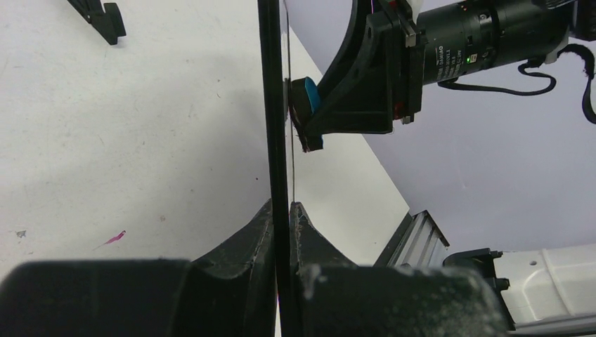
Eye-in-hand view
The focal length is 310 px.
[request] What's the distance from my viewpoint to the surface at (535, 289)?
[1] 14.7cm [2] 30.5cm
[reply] 2
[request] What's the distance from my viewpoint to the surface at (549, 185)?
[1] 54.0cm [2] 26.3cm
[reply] 1
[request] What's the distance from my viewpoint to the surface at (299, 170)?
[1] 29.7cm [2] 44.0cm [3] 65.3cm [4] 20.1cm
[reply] 2
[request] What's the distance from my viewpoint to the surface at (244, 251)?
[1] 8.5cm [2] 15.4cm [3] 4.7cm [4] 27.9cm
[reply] 1
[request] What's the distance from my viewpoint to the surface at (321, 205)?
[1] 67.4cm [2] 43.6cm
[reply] 2
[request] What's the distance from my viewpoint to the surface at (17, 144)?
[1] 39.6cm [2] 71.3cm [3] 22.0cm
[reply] 3
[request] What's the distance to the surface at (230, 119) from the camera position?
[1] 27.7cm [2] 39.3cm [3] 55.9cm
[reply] 2
